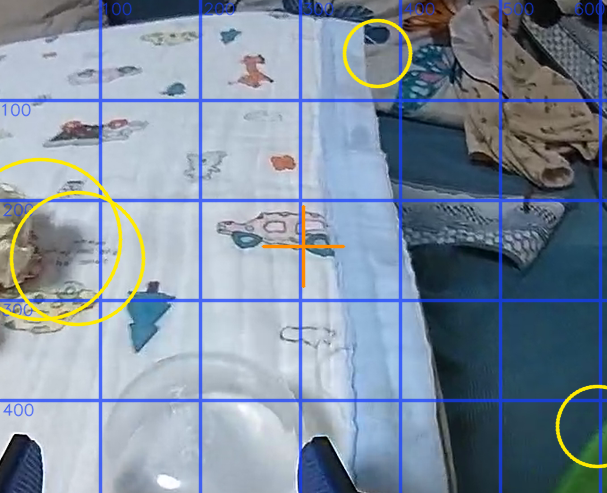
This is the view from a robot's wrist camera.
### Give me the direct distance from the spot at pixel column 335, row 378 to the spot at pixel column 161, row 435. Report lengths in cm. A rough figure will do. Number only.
6

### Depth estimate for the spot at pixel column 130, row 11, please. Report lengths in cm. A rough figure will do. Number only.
106

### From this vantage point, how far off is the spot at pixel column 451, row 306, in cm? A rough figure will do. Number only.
61

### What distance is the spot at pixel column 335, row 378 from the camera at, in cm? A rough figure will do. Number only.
18

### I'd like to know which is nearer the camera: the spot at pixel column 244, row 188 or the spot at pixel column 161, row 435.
spot at pixel column 161, row 435

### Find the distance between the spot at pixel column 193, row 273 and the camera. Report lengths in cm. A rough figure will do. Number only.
21

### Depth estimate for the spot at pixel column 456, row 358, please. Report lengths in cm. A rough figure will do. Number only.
55

